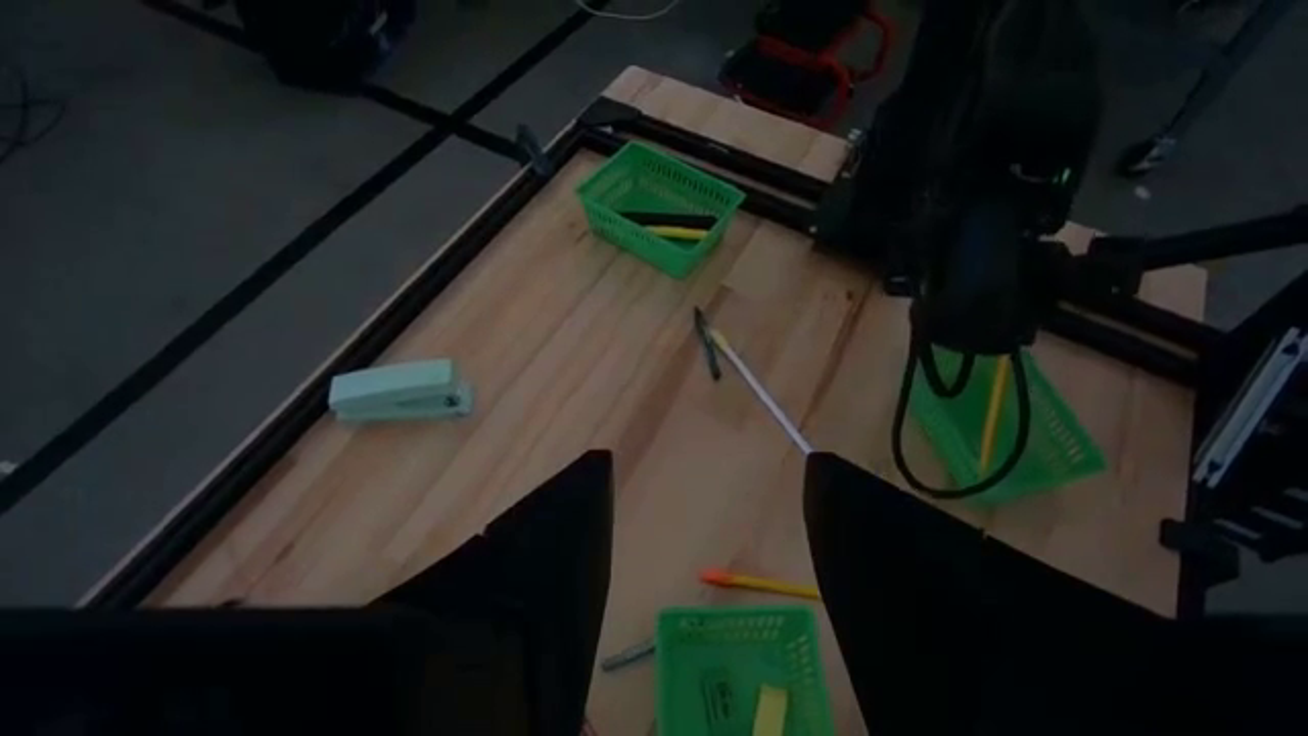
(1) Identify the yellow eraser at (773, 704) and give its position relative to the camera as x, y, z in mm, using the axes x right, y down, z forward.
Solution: 84, 241, 481
